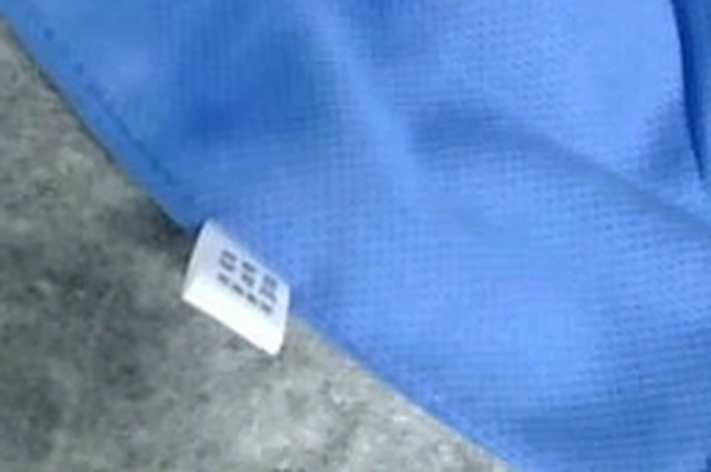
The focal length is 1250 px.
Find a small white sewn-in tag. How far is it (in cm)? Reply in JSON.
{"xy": [240, 287], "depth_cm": 17.1}
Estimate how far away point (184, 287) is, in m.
0.171
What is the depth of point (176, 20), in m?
0.181
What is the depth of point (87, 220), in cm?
17.7
